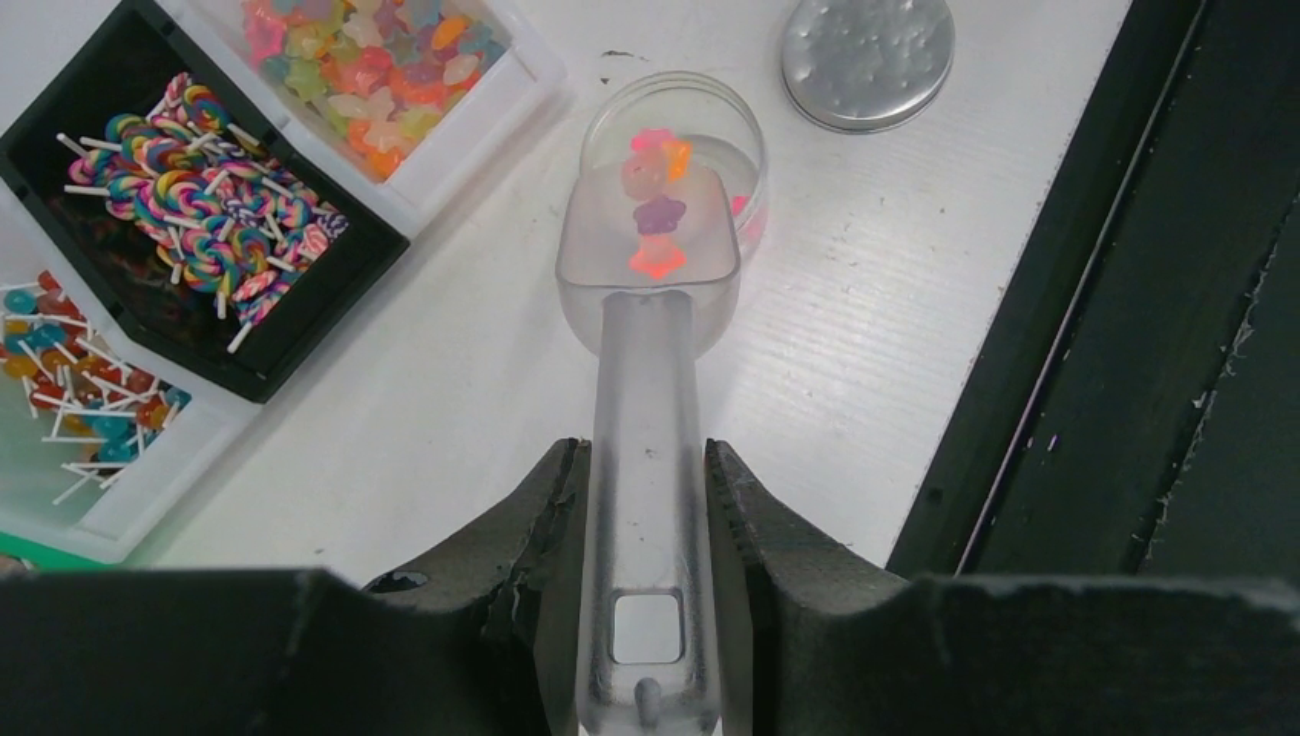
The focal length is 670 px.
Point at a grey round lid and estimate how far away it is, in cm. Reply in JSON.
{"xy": [863, 46], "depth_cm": 33.1}
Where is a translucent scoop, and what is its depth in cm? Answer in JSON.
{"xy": [647, 292], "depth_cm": 16.7}
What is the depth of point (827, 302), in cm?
33.1
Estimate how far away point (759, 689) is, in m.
0.06
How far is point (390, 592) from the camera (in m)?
0.07
